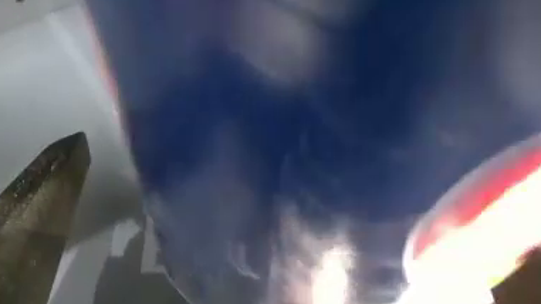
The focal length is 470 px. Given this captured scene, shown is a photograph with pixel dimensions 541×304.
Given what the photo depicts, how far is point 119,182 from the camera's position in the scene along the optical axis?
235 millimetres

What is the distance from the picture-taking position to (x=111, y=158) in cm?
24.3

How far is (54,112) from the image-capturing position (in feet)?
0.850

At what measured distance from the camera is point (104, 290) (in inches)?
7.75

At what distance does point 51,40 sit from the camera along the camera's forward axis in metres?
0.282

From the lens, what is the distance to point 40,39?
282 mm

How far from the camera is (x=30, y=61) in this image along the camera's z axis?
274 millimetres
